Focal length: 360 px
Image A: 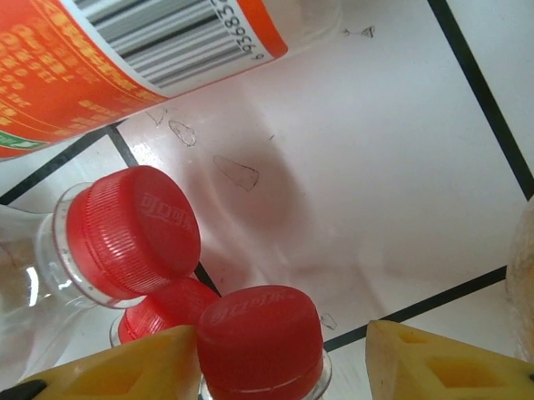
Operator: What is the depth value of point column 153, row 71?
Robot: 0.065 m
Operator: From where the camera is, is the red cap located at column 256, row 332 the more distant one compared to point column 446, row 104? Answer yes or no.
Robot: no
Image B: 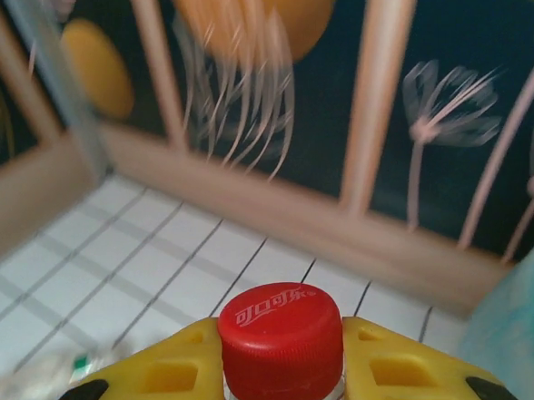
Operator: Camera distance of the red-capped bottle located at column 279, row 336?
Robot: 0.075 m
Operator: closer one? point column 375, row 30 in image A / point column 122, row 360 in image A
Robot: point column 122, row 360 in image A
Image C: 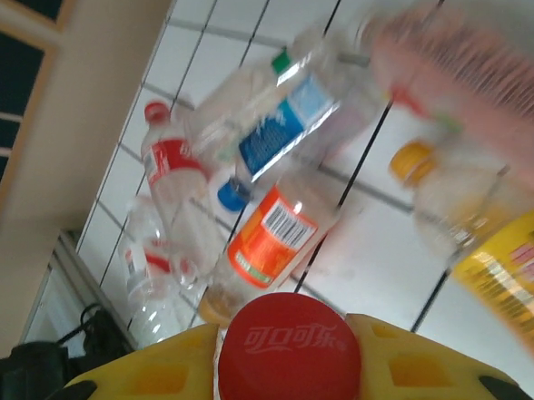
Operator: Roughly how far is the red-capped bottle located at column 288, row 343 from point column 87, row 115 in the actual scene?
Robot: 0.630 m
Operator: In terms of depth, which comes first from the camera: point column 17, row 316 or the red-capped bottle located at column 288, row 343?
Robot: the red-capped bottle located at column 288, row 343
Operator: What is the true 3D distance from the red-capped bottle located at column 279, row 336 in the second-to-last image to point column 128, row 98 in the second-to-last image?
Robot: 0.701 m
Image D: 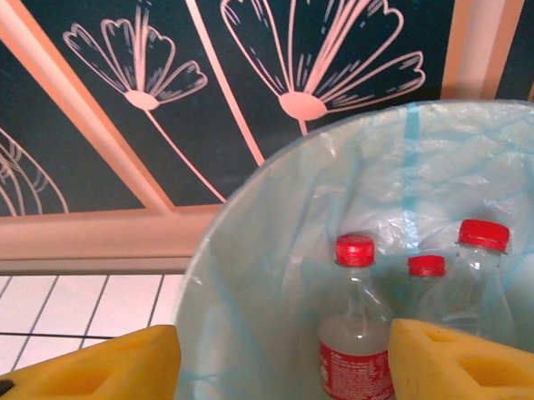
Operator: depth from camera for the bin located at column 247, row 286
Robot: 0.226 m
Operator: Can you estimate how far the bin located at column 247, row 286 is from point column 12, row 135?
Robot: 0.342 m
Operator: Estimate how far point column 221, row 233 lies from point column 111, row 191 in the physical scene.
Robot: 0.314 m
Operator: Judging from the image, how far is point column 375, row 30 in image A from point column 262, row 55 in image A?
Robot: 0.048 m
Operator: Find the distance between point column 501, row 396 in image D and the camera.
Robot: 0.055 m
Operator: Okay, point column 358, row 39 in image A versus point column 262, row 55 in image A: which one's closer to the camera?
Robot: point column 262, row 55 in image A
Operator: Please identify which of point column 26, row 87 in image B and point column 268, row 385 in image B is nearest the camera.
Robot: point column 268, row 385 in image B
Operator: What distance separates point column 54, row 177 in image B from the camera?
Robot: 0.782 m
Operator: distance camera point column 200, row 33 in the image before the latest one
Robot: 0.485 m
